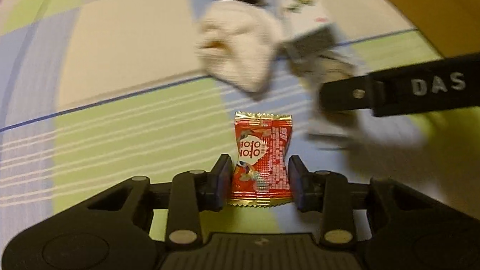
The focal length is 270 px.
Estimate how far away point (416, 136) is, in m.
0.196
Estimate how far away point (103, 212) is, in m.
0.063
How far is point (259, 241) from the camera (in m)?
0.061
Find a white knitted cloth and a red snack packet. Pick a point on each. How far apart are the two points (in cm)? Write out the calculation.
White knitted cloth: pixel (241, 37), depth ≈ 19.0 cm
Red snack packet: pixel (263, 136), depth ≈ 15.8 cm
Offset in the image plane ≈ 6.8 cm
Depth offset = 19.0 - 15.8 = 3.2 cm
Total distance = sqrt(offset in the image plane^2 + depth offset^2) = sqrt(6.8^2 + 3.2^2) = 7.5 cm
